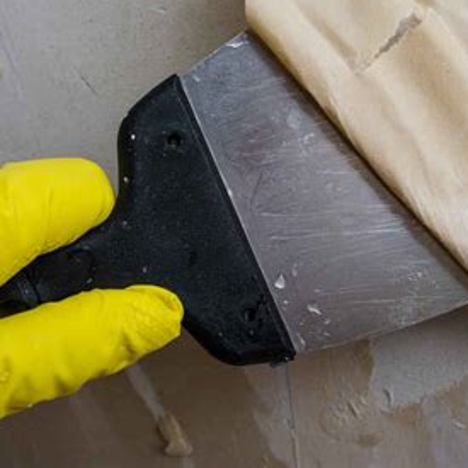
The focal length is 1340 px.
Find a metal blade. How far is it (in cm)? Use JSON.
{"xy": [315, 206], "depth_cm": 41.3}
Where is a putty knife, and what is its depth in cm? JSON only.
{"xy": [252, 222], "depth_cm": 41.4}
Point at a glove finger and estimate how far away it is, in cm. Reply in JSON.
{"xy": [57, 349], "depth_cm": 40.4}
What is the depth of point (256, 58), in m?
0.41
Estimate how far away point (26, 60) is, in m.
0.48
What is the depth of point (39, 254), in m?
0.41
